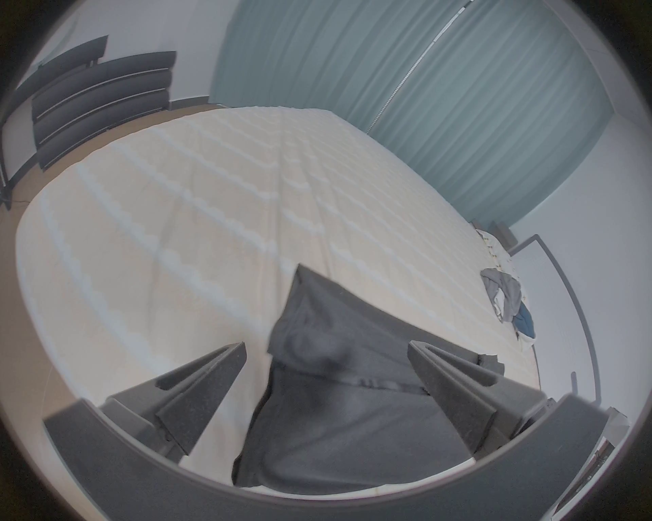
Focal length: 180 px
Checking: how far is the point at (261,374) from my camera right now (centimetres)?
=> ~12.9 centimetres.
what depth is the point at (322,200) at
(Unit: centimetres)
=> ~30.5 centimetres.
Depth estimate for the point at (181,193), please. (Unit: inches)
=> ~7.1 inches.
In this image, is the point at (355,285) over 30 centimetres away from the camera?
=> No.
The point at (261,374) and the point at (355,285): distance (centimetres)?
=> ~15.6 centimetres.
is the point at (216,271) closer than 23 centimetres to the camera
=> Yes.
